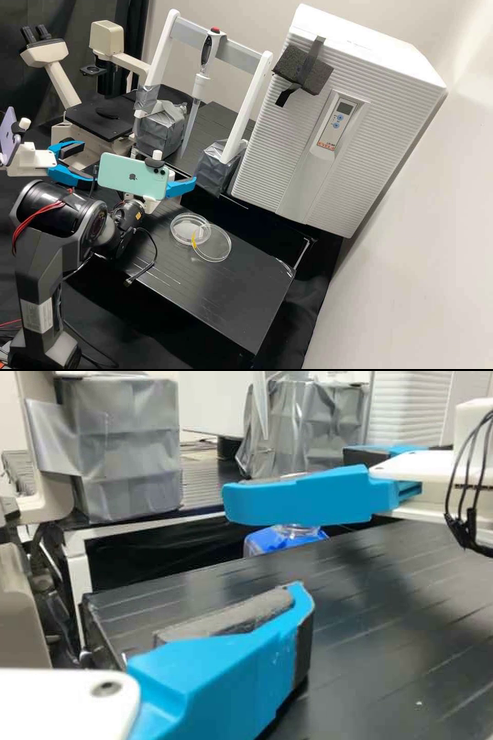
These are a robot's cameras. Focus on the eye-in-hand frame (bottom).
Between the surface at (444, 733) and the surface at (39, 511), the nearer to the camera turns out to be the surface at (444, 733).
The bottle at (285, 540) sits 330 millimeters from the camera.
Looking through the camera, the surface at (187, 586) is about 239 millimeters away.
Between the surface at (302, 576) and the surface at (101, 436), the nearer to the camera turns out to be the surface at (302, 576).
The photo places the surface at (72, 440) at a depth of 309 millimeters.
